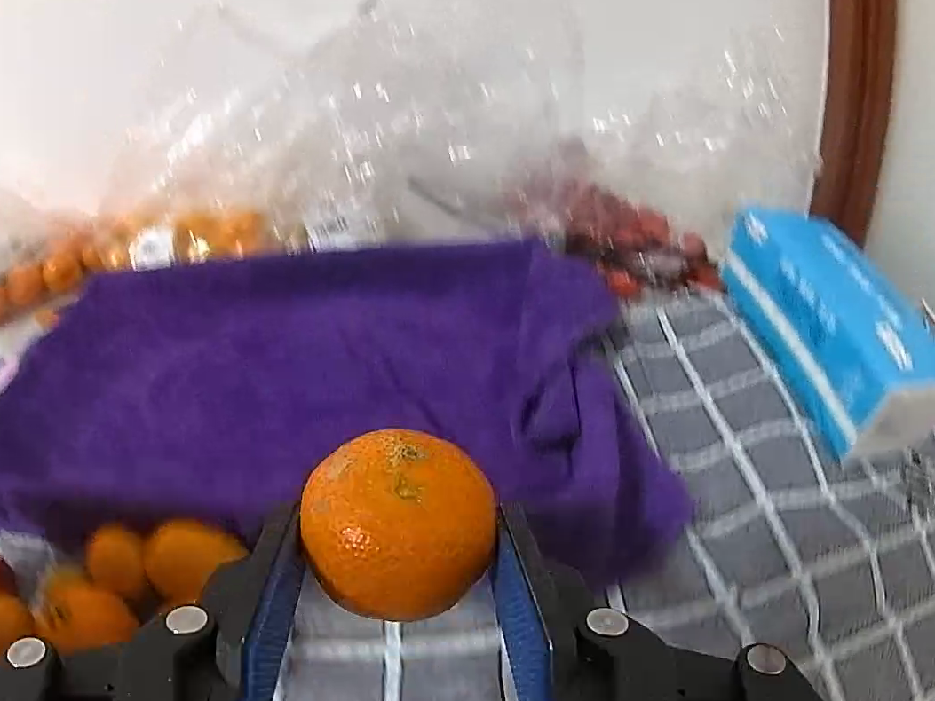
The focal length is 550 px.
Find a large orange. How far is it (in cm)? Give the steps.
Location: (398, 510)
Edges: (300, 525), (495, 525)
Apparent size = 495 - 300 = 195 px
Physical size ≈ 3.9 cm
Distance from the camera = focal length * physical size / apparent size = 550 * 3.9 / 195 = 11.0 cm
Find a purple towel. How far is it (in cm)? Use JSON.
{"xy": [196, 389], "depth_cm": 30.6}
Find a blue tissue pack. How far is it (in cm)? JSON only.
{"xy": [857, 354], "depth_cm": 18.8}
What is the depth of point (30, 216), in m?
0.385
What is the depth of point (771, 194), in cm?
42.5
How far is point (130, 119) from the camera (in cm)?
37.6
